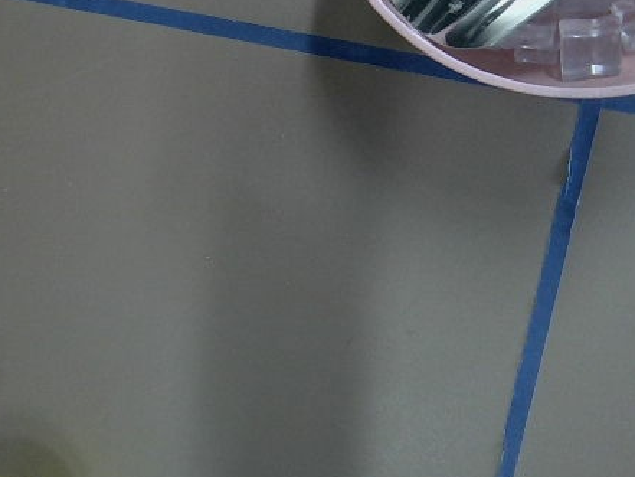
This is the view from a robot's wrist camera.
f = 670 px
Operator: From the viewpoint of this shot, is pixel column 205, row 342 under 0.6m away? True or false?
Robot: true
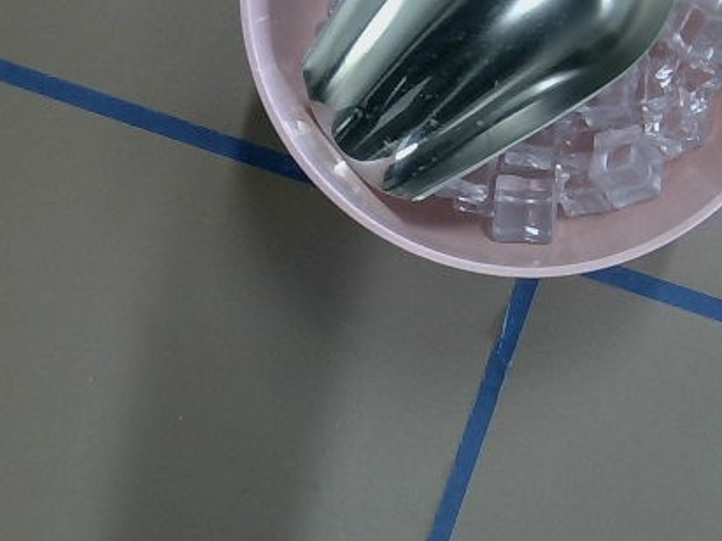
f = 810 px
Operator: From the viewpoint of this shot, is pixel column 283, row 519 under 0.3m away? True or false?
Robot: false
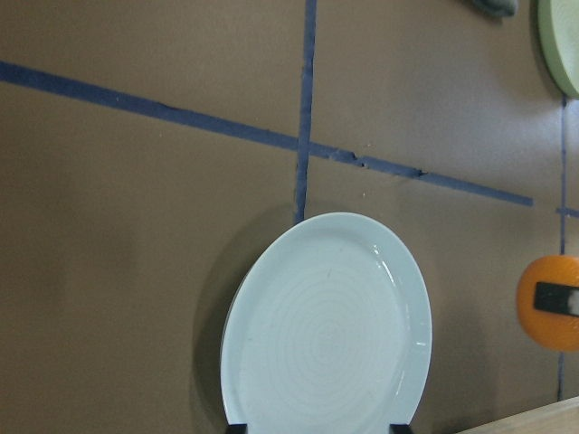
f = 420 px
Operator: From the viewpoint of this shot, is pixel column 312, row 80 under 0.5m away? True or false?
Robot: true
